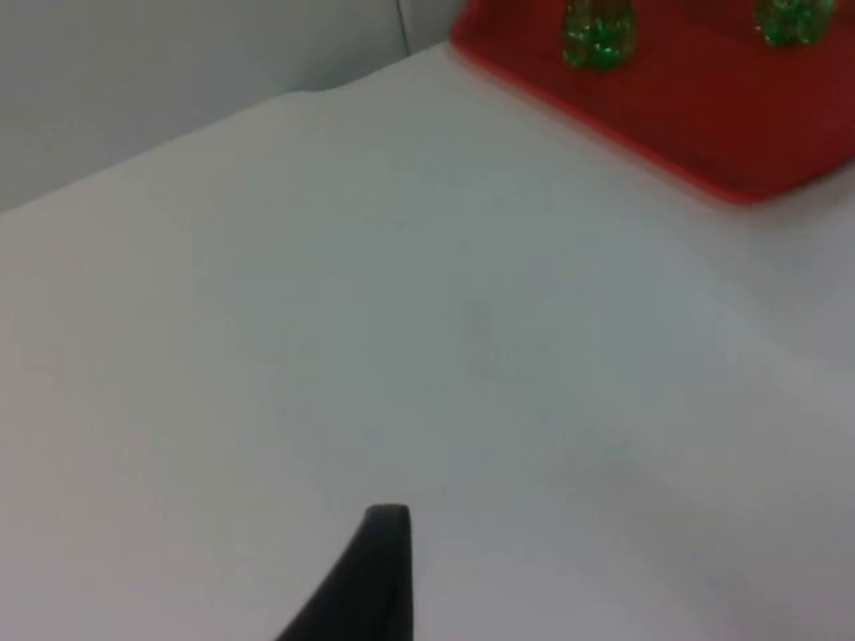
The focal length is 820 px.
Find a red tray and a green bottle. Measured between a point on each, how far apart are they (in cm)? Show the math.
Red tray: at (750, 119), depth: about 61.7 cm
Green bottle: at (597, 27), depth: about 66.6 cm
Offset across the image: about 13.6 cm
Depth offset = 66.6 - 61.7 = 4.9 cm
Distance = sqrt(offset across the image^2 + depth offset^2) = sqrt(13.6^2 + 4.9^2) = 14.5 cm
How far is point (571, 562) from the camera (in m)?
0.417
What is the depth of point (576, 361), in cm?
49.9
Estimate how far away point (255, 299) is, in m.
0.580
